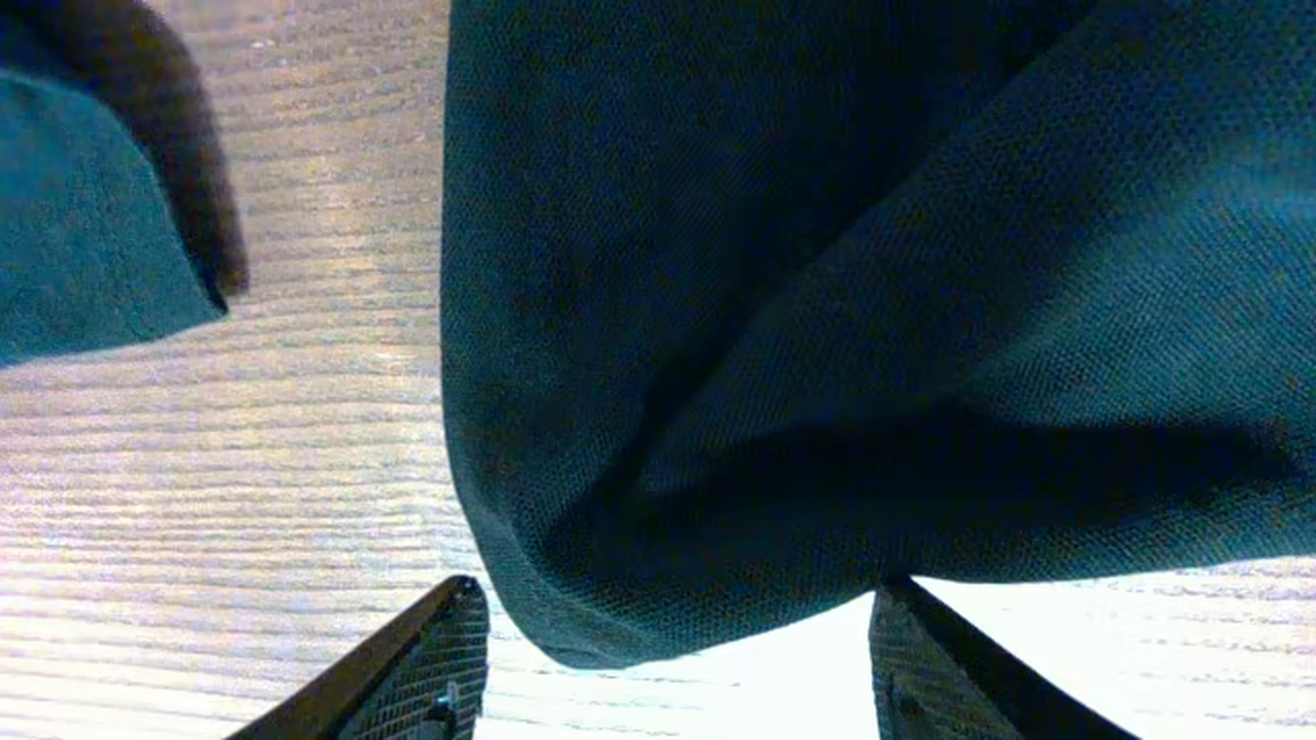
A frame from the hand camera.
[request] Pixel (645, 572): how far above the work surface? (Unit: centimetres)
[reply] 2.0cm
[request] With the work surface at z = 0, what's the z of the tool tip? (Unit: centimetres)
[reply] 3.0cm
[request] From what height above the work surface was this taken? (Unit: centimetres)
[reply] 10.9cm
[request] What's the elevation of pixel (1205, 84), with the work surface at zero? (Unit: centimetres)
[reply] 1.6cm
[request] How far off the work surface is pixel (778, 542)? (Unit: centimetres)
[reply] 1.7cm
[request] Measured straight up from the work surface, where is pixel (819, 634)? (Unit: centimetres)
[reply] 0.0cm
